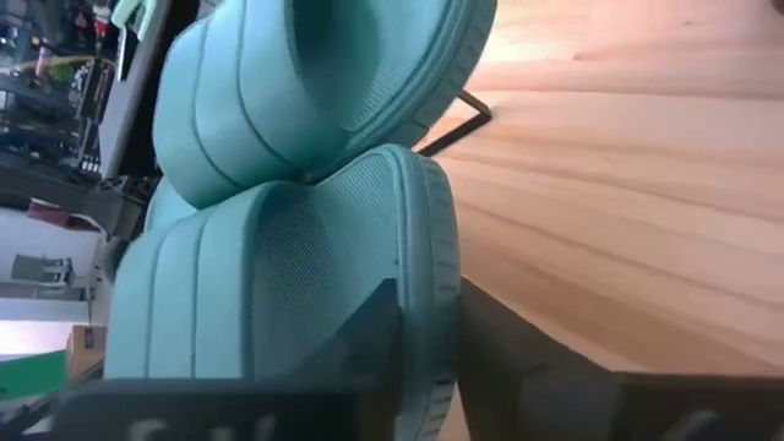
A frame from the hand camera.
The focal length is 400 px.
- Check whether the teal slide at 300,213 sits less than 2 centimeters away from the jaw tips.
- no
